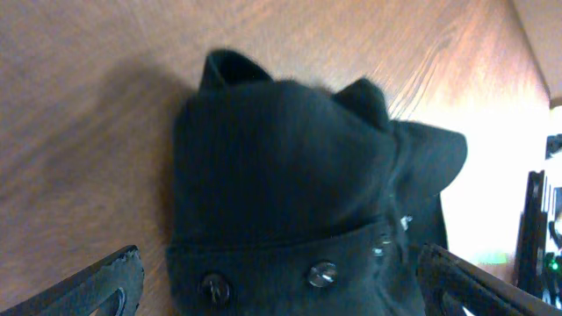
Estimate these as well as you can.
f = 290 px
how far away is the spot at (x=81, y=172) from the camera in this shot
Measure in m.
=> 0.136
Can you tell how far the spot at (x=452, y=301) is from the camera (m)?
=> 0.081
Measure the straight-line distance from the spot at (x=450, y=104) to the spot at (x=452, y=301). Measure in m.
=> 0.360
